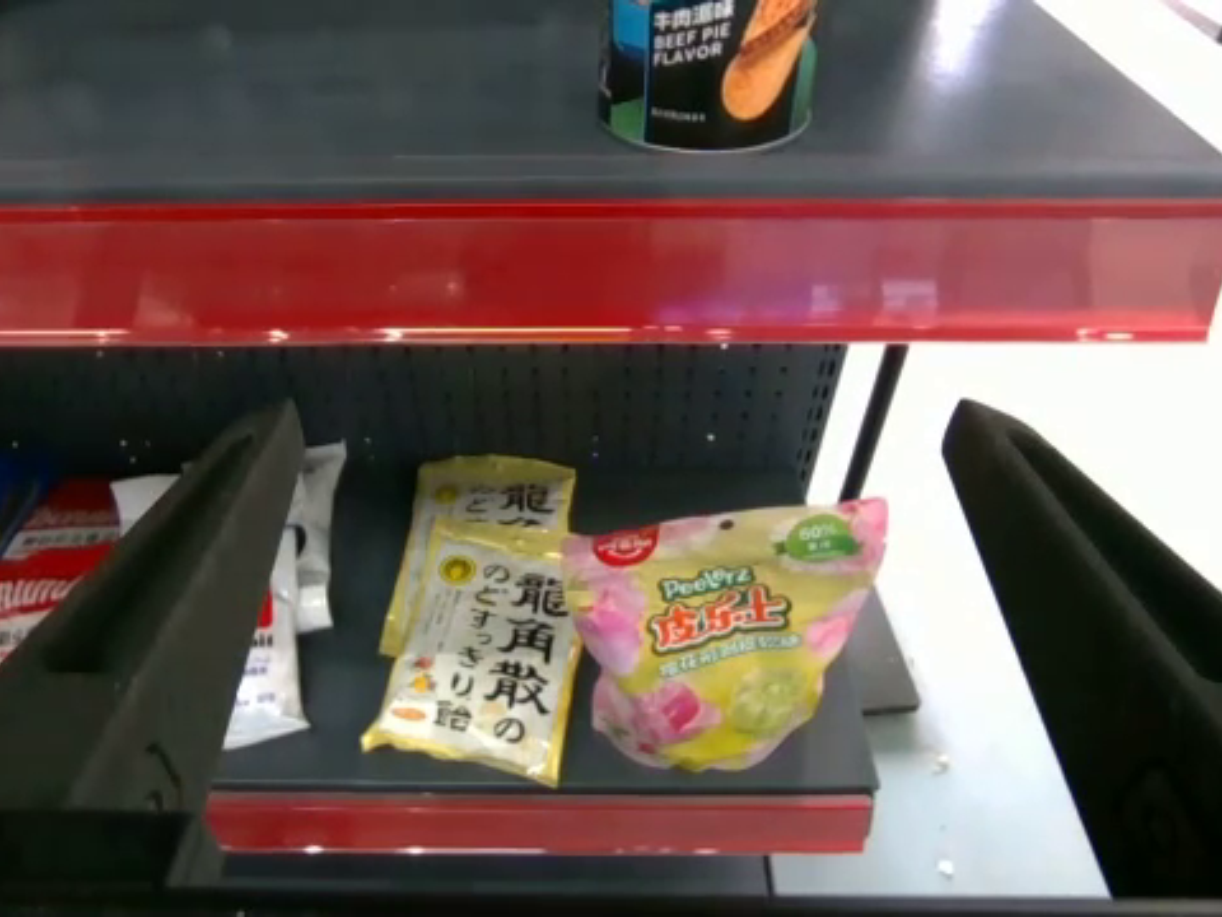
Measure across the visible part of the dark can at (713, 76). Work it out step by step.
True size: about 6.1 cm
Edges: (599, 76), (813, 76)
Size in the image = 813 - 599 = 214 px
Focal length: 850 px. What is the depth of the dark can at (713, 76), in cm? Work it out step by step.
Distance from the camera = focal length * true size / size in the image = 850 * 6.1 / 214 = 24.2 cm
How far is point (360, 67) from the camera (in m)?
0.308
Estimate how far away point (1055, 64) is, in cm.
29.0
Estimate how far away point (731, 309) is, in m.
0.244
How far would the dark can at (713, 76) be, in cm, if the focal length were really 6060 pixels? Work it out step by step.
Distance from the camera = focal length * true size / size in the image = 6060 * 6.1 / 214 = 172.7 cm
